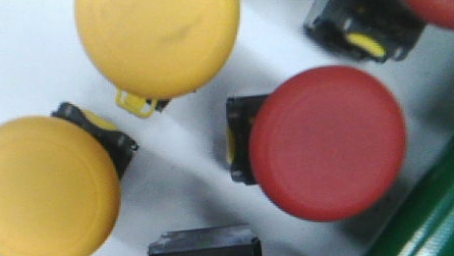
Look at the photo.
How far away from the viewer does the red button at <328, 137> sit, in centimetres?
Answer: Maybe 12.2 cm.
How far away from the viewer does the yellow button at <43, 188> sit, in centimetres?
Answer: Maybe 12.2 cm.
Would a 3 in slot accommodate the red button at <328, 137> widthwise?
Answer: yes
